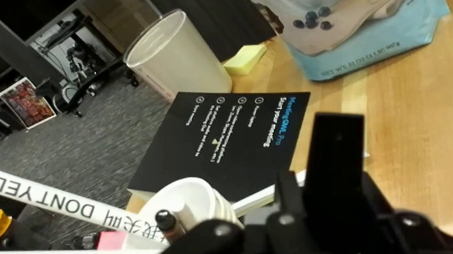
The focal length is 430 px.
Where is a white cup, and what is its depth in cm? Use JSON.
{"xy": [169, 57], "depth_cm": 52.7}
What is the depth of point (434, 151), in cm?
33.9
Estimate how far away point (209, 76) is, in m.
0.569
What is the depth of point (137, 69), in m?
0.537
